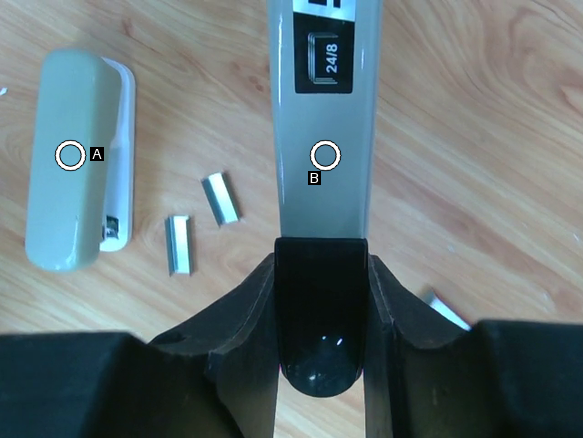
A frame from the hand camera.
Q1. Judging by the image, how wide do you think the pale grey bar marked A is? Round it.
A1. 5 cm

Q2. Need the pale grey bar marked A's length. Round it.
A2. 10 cm

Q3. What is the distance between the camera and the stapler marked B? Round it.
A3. 10 cm

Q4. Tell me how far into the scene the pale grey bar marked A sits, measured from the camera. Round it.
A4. 18 cm

